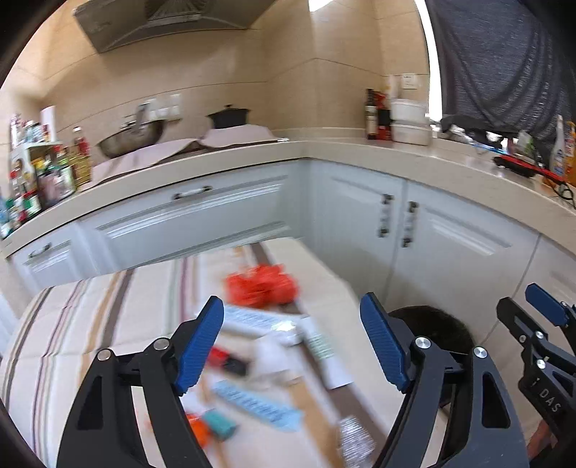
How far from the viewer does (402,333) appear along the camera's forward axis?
77mm

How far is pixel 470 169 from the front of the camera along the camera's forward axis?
0.922 ft

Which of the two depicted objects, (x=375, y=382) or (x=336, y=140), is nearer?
(x=375, y=382)

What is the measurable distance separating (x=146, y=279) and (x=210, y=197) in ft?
1.17

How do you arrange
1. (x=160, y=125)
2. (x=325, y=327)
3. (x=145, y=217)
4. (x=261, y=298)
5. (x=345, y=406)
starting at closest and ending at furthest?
(x=345, y=406)
(x=325, y=327)
(x=261, y=298)
(x=145, y=217)
(x=160, y=125)

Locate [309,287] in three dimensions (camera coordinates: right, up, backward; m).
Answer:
(0.027, -0.067, -0.325)

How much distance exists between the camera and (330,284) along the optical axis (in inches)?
12.95

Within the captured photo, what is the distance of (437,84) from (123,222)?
4.605 feet

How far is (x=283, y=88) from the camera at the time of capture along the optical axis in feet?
2.96

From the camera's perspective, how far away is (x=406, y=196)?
0.47 meters

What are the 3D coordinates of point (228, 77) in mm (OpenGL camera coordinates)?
(-340, 894, -917)

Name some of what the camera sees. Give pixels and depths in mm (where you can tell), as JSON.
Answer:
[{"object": "wok", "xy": [131, 139], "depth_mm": 561}, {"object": "crumpled red wrapper", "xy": [261, 286], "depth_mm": 277}, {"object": "black pot", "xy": [229, 117], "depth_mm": 779}, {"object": "pale blue packet", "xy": [257, 405], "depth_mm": 160}, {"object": "striped tablecloth", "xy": [90, 317]}]

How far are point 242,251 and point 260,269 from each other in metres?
0.14

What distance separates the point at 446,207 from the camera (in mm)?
381

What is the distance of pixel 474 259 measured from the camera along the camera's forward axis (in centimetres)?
34.5

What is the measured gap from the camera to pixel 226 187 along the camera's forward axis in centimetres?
64.8

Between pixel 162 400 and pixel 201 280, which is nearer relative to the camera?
pixel 162 400

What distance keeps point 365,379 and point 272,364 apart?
9.7cm
